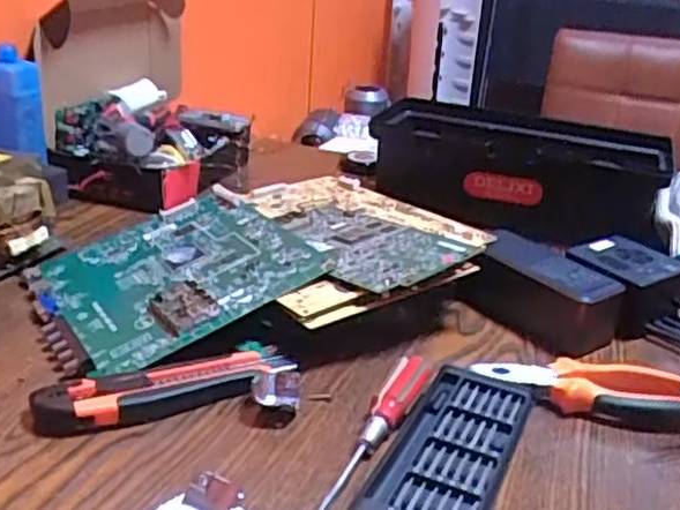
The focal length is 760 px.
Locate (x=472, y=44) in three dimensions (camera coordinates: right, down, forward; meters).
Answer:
(0.254, -0.402, 1.448)

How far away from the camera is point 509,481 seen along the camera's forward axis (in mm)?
433

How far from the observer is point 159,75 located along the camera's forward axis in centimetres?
113.6

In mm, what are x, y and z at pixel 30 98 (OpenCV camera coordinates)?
(-275, -139, 689)

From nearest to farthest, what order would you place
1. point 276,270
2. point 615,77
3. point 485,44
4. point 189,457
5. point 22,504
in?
1. point 22,504
2. point 189,457
3. point 276,270
4. point 615,77
5. point 485,44

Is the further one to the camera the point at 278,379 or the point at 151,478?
the point at 278,379

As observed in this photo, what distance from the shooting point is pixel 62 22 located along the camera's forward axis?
0.763 m

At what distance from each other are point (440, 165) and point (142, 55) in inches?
19.62

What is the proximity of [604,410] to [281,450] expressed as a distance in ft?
0.686

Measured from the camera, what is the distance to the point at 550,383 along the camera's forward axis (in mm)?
498

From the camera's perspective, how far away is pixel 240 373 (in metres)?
0.501

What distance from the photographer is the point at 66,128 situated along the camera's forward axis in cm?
79.2

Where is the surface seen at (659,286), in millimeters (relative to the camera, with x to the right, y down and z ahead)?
(247, 25, 582)

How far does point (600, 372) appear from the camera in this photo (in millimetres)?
510

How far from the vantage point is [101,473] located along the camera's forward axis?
0.423m

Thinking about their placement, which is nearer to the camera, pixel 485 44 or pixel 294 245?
pixel 294 245

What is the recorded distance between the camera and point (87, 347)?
528mm

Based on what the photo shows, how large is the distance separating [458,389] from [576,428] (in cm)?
8.0

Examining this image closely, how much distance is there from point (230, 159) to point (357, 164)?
0.174 metres

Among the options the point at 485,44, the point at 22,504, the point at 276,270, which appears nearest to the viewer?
the point at 22,504

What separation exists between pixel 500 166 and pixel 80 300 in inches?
15.97

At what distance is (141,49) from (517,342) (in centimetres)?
68.8

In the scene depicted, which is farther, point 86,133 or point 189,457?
point 86,133
